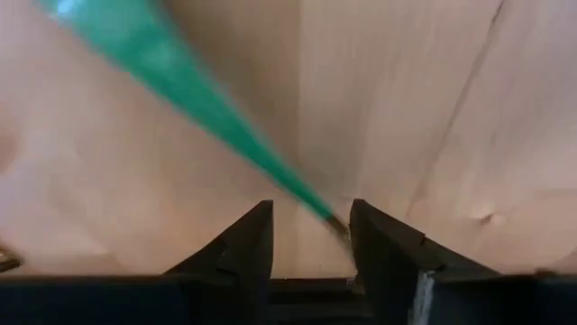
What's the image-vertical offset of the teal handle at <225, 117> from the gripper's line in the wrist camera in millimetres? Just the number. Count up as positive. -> 40
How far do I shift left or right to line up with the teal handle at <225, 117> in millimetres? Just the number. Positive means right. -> -27
